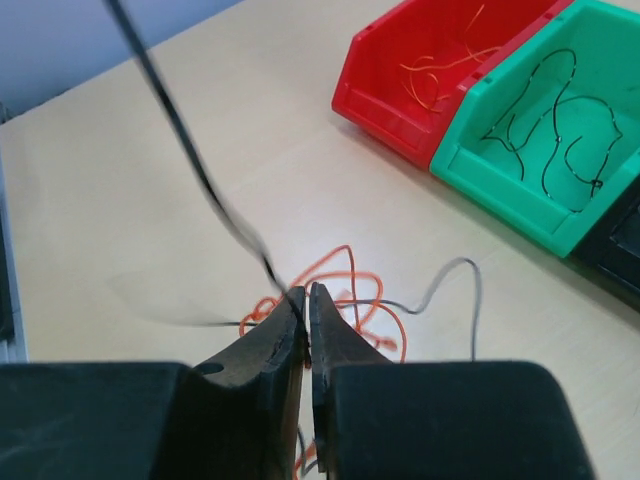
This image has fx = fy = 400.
Projected onto the approach axis, the distance from the fingertips to the green plastic bin near [541, 144] comes to 203 mm.
Measured left/right from the fingertips, the red plastic bin near [445, 30] sits 134 mm right.
Measured left/right from the fingertips, the green plastic bin near [541, 144] sits 198 mm right.
